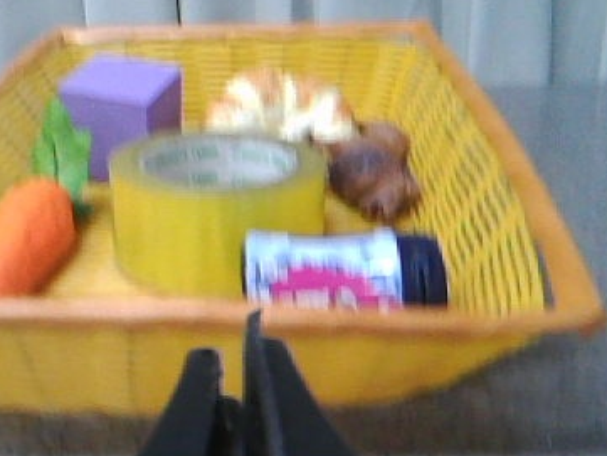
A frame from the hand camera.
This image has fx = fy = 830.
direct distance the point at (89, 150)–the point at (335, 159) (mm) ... 143
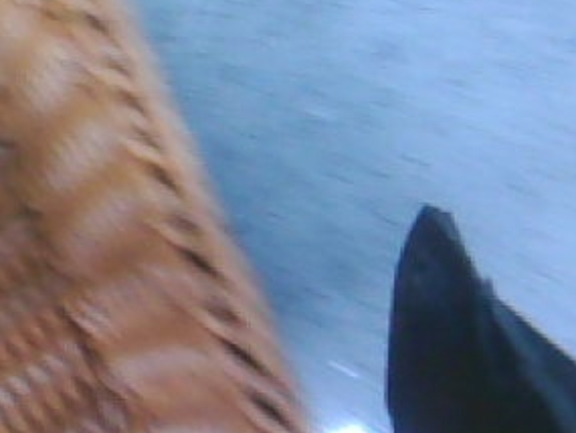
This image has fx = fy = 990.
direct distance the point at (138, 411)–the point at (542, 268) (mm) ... 134
